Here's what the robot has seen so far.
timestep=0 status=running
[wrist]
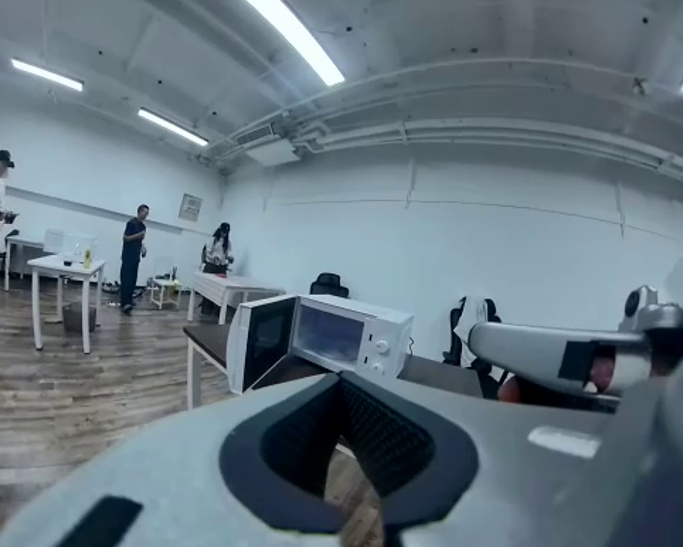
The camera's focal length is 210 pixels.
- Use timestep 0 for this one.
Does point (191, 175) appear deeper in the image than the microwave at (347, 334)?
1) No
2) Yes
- 2
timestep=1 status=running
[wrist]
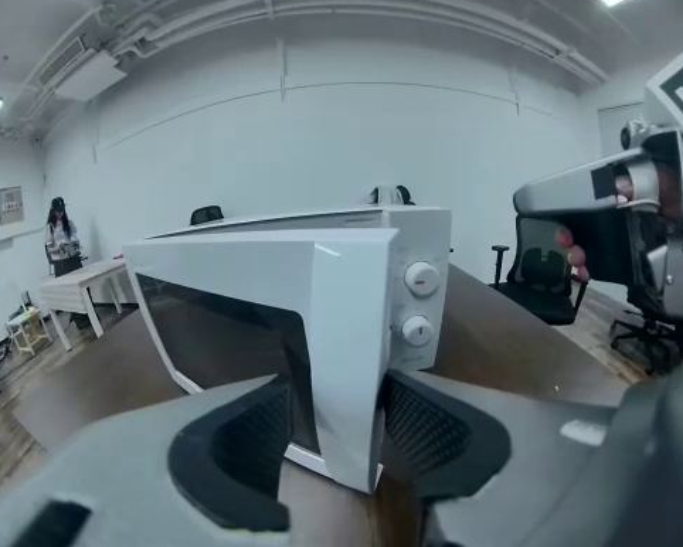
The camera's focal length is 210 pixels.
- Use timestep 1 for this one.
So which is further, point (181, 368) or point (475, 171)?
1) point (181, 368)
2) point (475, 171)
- 2
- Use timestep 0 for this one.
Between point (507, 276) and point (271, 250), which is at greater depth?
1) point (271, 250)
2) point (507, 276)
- 1
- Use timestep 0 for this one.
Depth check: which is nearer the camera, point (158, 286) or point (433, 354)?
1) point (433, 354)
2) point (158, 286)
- 1
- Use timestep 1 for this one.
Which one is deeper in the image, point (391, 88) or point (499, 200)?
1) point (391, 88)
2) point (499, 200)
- 2
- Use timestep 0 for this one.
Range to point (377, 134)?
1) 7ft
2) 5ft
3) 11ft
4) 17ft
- 1
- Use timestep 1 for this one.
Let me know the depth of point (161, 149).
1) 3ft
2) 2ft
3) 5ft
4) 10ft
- 3
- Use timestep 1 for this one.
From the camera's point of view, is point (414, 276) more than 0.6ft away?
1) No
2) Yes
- 2
